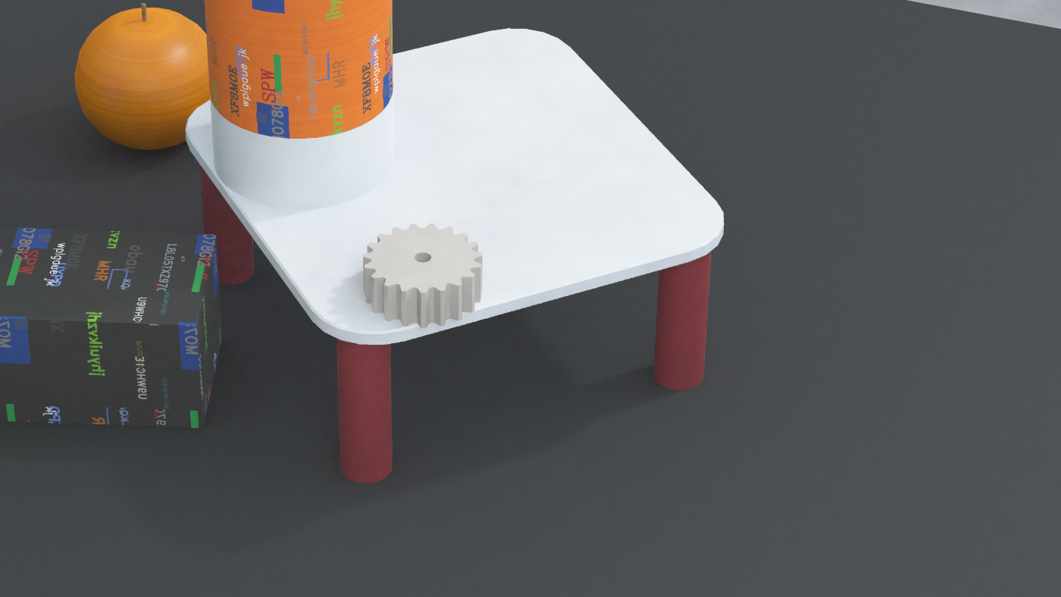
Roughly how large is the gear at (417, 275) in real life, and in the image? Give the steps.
True span: about 5.4 cm
Endpoints: (363, 275), (482, 275)
Apparent span = 482 - 363 = 119 px
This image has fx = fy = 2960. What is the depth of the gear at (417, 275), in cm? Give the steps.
Distance from the camera = focal length * true span / apparent span = 2960 * 5.4 / 119 = 134.3 cm
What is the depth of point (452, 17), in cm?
173.9
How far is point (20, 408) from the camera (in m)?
1.42
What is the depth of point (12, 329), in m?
1.39
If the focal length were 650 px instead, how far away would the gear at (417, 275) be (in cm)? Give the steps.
Distance from the camera = focal length * true span / apparent span = 650 * 5.4 / 119 = 29.5 cm
